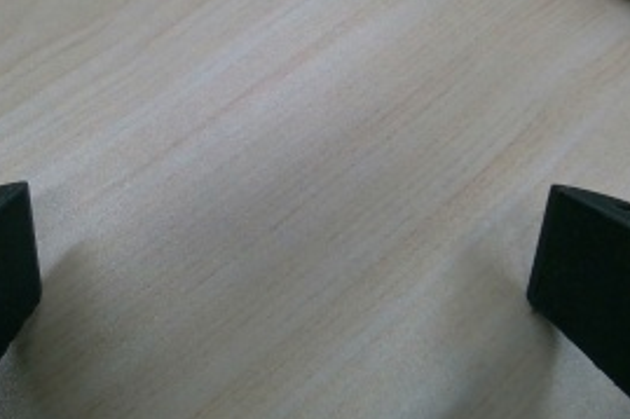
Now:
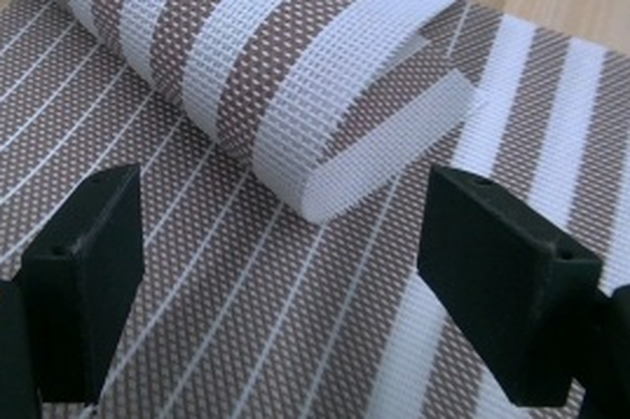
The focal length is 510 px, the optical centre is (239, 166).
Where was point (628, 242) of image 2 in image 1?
out of view
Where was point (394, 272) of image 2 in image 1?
out of view
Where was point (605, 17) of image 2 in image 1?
out of view
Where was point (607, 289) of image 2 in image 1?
out of view
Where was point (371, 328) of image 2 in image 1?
out of view
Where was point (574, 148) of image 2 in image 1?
out of view
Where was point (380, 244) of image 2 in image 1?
out of view
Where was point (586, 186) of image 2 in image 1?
out of view
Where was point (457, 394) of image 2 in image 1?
out of view
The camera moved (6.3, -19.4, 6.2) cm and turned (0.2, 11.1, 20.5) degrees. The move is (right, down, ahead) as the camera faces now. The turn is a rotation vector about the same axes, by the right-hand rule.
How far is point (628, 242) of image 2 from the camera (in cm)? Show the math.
In image 1: out of view, so can't triangulate
Estimated depth ≈ 13.5 cm
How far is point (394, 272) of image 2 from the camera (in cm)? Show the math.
In image 1: out of view, so can't triangulate
Estimated depth ≈ 13.0 cm
